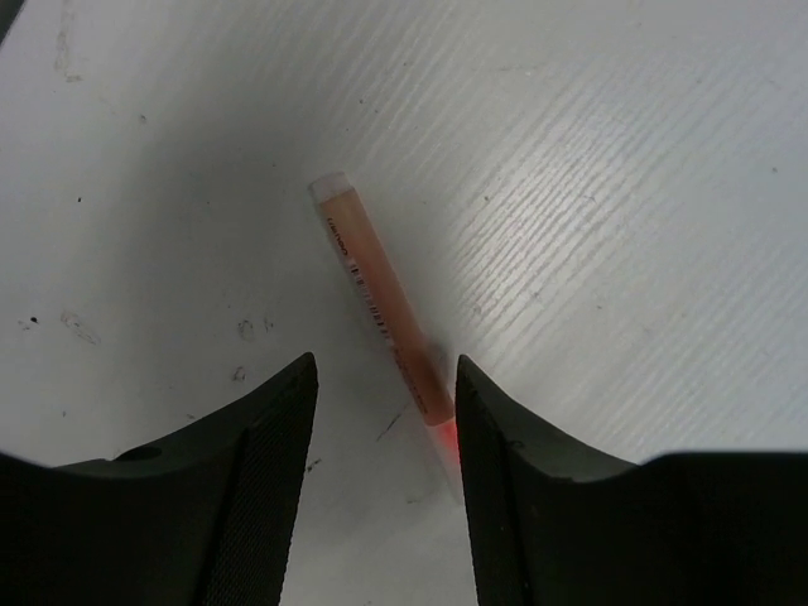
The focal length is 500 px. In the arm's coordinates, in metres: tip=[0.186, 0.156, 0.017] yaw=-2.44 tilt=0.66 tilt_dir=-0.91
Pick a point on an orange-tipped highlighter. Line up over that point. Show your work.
Orange-tipped highlighter: at (349, 226)
Where the gripper would land: (383, 356)
Offset right in the picture ≈ -0.009 m
Offset up in the picture ≈ 0.042 m
Picture right, in the arm's axes = (cos(yaw), sin(yaw)) = (cos(-2.44), sin(-2.44)) = (-0.764, -0.645)
Picture up, in the arm's axes = (-sin(yaw), cos(yaw)) = (0.645, -0.764)
Move = offset right * picture right + offset up * picture up = -0.009 * (-0.764, -0.645) + 0.042 * (0.645, -0.764) = (0.034, -0.026) m
Target = tip + move = (0.186, 0.156) + (0.034, -0.026) = (0.220, 0.130) m
Length of the move = sqrt(0.034^2 + (-0.026)^2) = 0.043 m
Lined up before moving (within 0.02 m)? 0.043 >= 0.02, so no
